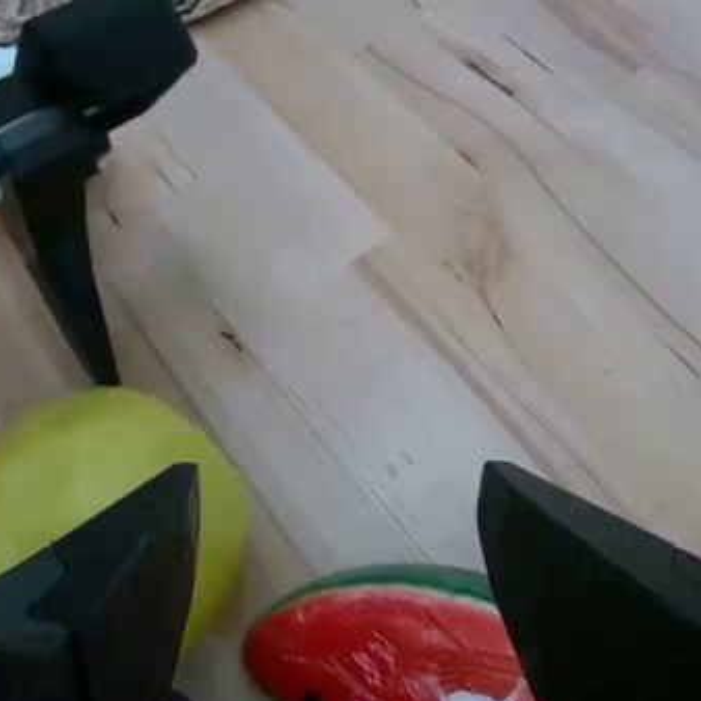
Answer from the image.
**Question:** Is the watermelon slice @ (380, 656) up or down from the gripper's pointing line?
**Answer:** Down.

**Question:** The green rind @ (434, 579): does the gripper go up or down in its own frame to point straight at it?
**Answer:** Down.

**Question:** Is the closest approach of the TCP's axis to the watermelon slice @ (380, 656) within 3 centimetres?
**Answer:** No.

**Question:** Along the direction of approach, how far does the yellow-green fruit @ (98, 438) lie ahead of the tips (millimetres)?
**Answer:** Around 54 millimetres.

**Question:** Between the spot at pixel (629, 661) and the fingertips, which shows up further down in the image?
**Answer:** The spot at pixel (629, 661).

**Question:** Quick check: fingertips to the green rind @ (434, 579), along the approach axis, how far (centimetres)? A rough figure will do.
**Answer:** Around 4 centimetres.

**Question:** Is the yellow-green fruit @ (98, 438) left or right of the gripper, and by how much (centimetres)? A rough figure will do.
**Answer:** 6 centimetres left.

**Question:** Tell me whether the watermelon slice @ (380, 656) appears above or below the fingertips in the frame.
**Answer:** Below.

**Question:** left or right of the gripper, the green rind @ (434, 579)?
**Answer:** Right.

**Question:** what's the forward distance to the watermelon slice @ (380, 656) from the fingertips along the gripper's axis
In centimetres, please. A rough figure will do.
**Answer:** Around 4 centimetres.

